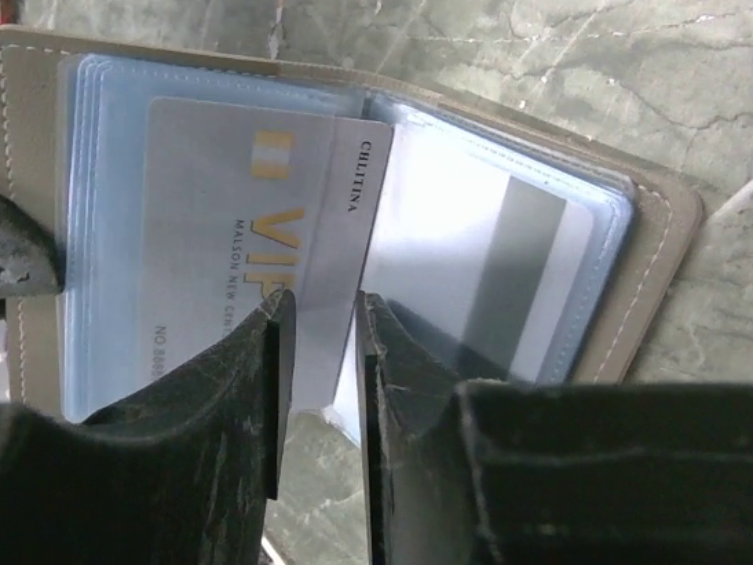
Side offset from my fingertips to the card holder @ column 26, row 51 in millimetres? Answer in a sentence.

The side offset from the fingertips to the card holder @ column 26, row 51 works out to 55 mm to the left.

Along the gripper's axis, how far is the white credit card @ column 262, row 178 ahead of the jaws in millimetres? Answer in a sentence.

The approach-axis offset between the TCP and the white credit card is 14 mm.

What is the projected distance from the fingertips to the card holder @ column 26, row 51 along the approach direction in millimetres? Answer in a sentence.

In the gripper's forward direction, the gap from the tips to the card holder @ column 26, row 51 measures 16 mm.

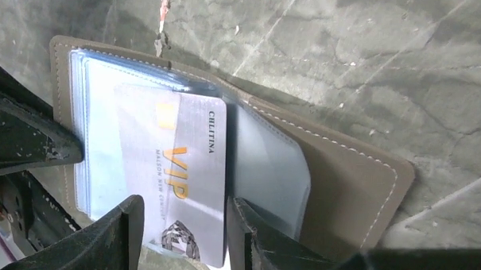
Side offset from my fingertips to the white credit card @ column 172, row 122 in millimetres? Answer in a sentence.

The side offset from the fingertips to the white credit card works out to 5 mm to the left.

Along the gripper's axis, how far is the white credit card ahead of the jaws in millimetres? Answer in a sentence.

The approach-axis offset between the TCP and the white credit card is 21 mm.

